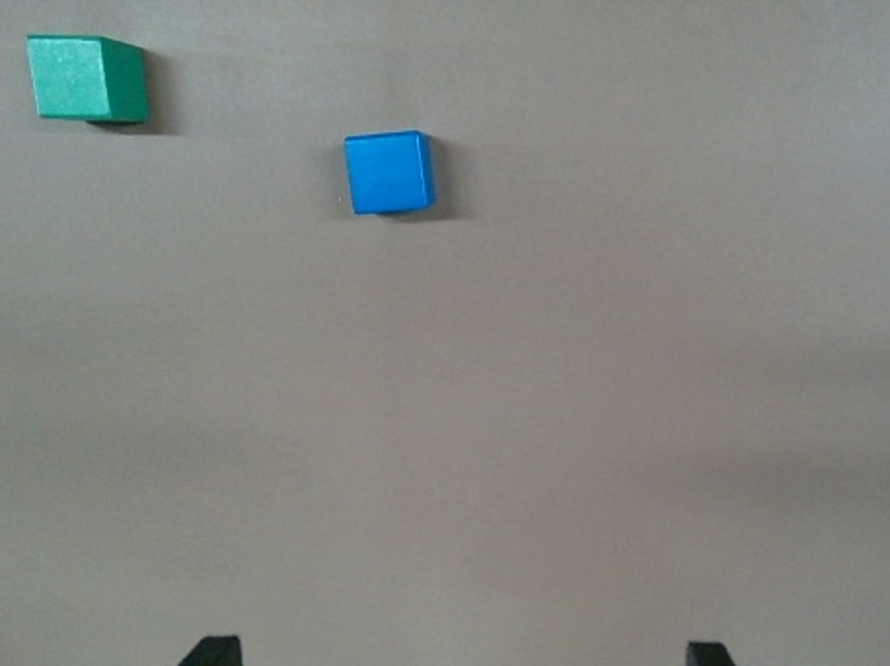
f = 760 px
Find the true width of the blue block at <390, 172>. 2.2 inches
Please give distance of the blue block at <390, 172> from the green block at <86, 78>. 7.9 inches
